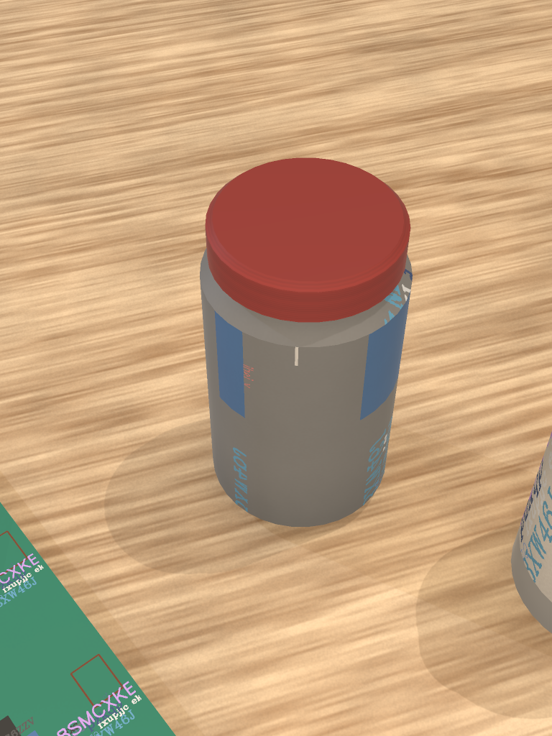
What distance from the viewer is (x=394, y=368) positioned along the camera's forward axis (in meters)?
0.30

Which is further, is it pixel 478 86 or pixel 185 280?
pixel 478 86

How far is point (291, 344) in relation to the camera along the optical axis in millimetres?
266

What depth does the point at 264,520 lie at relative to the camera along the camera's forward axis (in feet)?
1.09

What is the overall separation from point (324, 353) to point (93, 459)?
0.12 meters

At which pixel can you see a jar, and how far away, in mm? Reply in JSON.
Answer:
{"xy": [303, 336], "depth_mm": 266}

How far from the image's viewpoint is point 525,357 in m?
0.39

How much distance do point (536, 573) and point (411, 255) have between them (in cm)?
17.0

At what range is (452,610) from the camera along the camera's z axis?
0.32m

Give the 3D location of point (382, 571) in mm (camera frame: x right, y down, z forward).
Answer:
(35, 67, 327)

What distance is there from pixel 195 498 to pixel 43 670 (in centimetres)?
8.3

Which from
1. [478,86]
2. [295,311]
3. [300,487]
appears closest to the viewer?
[295,311]

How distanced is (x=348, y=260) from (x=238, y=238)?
0.099 feet

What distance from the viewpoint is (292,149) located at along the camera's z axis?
48.1cm

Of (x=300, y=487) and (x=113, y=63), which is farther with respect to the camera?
(x=113, y=63)

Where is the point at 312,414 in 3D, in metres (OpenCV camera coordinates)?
(0.010, 0.013, 0.287)

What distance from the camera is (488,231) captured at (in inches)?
17.39

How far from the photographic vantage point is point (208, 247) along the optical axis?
27.0 centimetres
